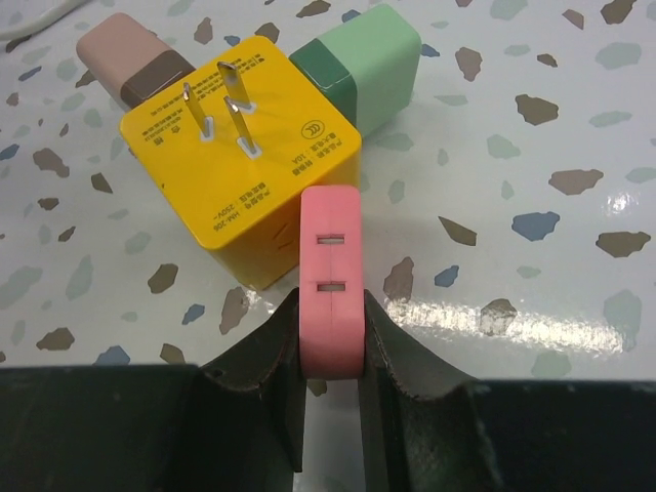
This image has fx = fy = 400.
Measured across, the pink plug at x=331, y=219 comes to 2 centimetres.
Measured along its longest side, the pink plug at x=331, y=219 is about 6 centimetres.
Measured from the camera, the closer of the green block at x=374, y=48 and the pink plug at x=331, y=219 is the pink plug.
